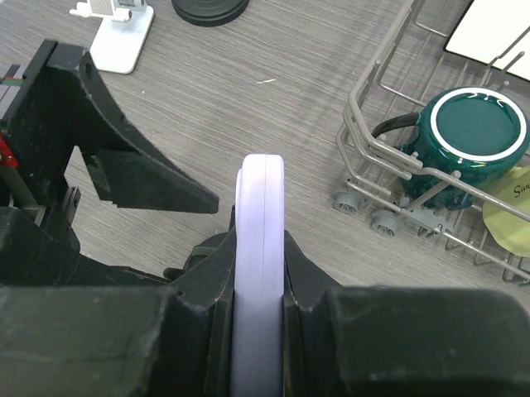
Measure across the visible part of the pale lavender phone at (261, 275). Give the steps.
Real size ≈ 1.3 cm
Edges: (234, 275), (283, 276)
Size in the image = √((283 − 234)² + (276 − 275)²) = 49 px
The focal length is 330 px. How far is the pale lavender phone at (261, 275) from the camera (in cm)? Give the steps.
Distance from the camera = focal length × real size / size in the image = 330 × 1.3 / 49 = 8.8 cm
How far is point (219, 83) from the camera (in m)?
0.41
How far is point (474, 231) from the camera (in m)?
0.35
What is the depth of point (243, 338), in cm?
8.2
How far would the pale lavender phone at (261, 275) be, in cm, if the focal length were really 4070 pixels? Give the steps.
Distance from the camera = focal length × real size / size in the image = 4070 × 1.3 / 49 = 108.0 cm
